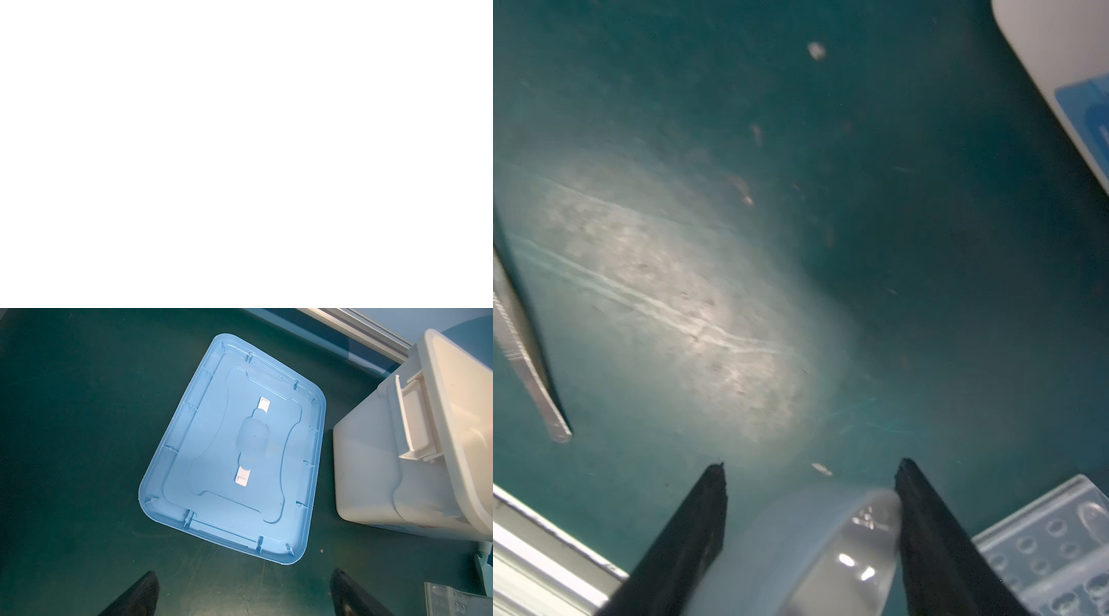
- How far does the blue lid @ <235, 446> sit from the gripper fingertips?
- approx. 201 mm
